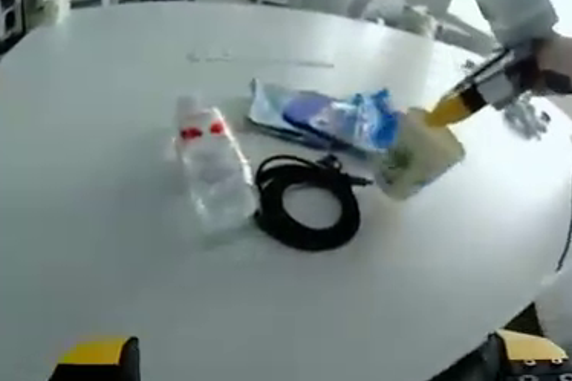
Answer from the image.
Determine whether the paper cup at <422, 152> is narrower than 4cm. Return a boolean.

false

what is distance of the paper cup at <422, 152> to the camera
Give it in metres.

0.279m

